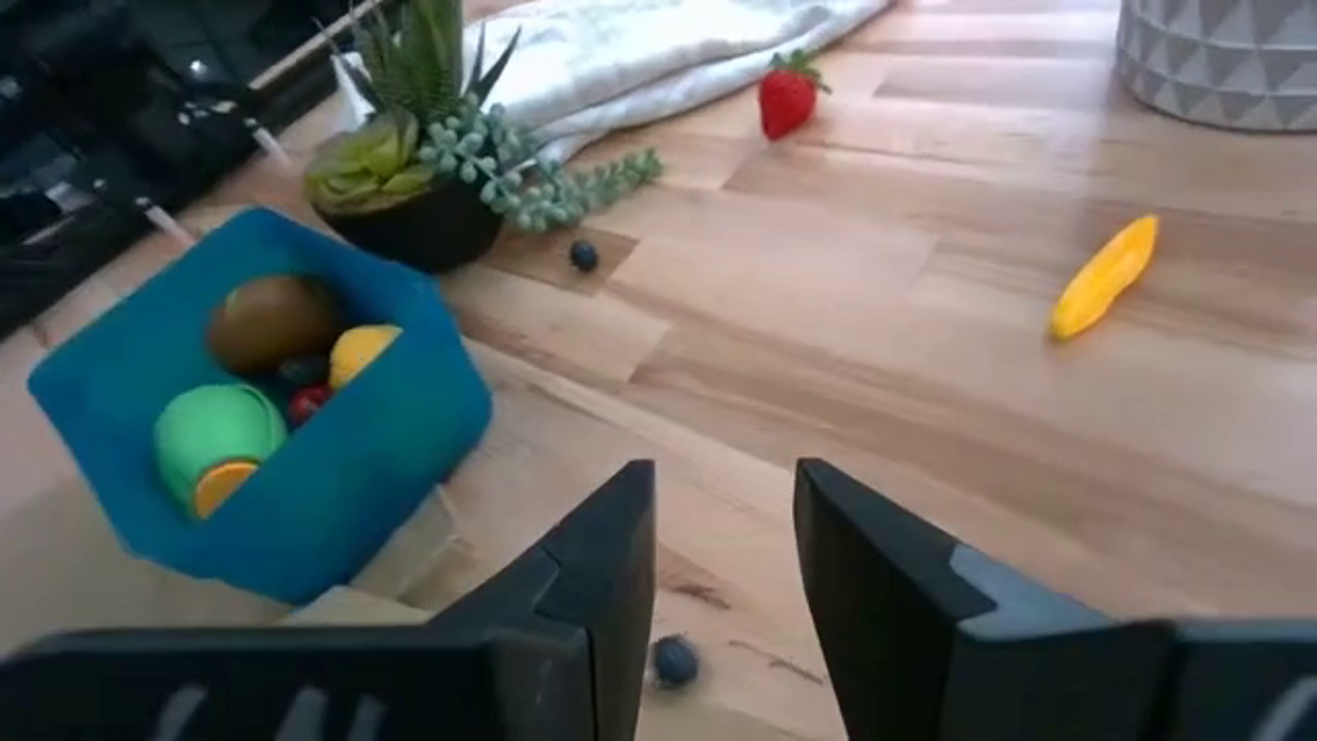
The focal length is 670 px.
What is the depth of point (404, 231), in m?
0.337
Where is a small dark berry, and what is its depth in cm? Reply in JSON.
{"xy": [673, 659], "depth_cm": 19.4}
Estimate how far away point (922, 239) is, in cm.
28.7
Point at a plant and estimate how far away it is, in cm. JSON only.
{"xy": [482, 147], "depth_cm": 34.1}
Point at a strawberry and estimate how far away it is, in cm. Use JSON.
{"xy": [793, 83], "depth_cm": 34.9}
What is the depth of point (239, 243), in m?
0.340
